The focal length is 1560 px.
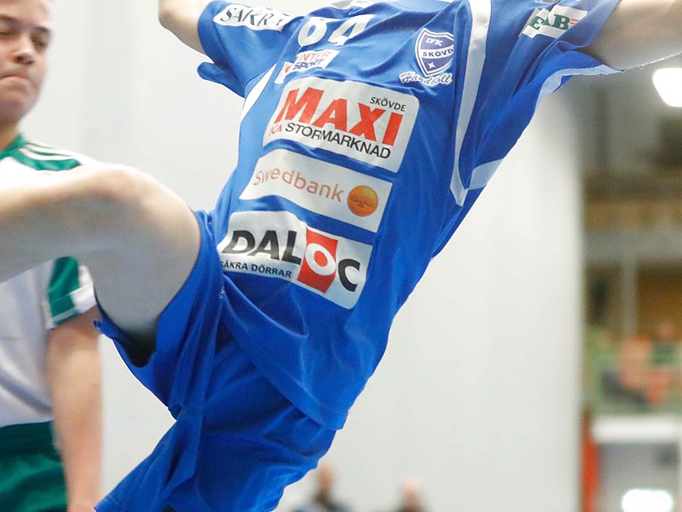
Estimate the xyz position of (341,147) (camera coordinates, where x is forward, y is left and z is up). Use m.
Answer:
(2.69, 0.00, 0.19)

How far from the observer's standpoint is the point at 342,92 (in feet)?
9.08

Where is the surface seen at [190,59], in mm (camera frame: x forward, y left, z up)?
(12868, 1238, 1619)

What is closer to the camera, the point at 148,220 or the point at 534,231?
the point at 148,220

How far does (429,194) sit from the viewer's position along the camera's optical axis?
2.79 m

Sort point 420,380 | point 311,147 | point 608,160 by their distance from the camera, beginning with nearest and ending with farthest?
point 311,147, point 420,380, point 608,160

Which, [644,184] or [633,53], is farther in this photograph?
[644,184]

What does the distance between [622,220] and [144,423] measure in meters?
21.7

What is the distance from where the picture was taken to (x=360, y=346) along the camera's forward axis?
8.84 feet

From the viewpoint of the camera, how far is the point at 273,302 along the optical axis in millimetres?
2588

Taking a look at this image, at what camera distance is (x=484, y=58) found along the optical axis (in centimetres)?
282

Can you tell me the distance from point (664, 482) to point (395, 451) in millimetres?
10879

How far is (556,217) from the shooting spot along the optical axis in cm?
2782

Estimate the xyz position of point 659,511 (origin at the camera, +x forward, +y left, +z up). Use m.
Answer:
(28.68, -5.78, -4.65)

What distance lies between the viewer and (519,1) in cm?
287

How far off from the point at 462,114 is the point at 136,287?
736mm

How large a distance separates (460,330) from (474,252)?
119cm

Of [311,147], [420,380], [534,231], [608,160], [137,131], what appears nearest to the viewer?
[311,147]

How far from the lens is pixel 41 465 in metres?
2.99

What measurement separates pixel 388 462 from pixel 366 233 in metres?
16.4

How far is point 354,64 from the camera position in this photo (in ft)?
9.30

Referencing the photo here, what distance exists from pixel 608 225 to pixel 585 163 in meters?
2.43

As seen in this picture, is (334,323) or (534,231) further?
(534,231)
